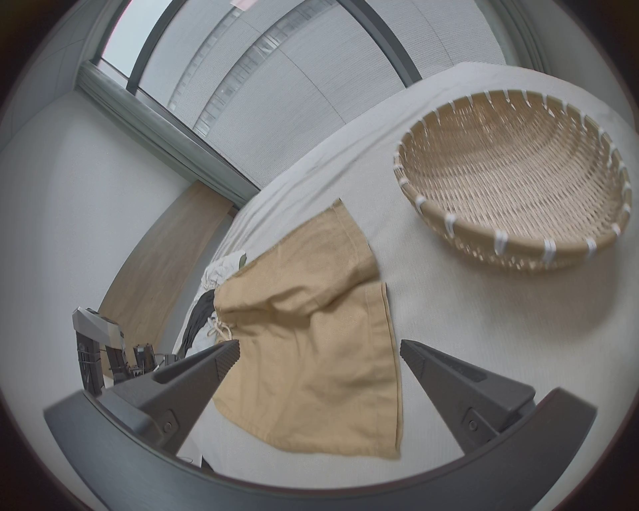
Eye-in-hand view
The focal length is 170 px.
Of the spot at pixel x=208, y=283 and the spot at pixel x=182, y=277, the more distant from the viewpoint is the spot at pixel x=182, y=277.
The difference in camera distance, the spot at pixel x=285, y=248 minus the spot at pixel x=443, y=183, is 22.7cm.
Compared with the spot at pixel x=438, y=317, the spot at pixel x=398, y=178 is farther from the lens by 2.4cm.
The camera sees the spot at pixel x=440, y=162 at a depth of 19.9cm.
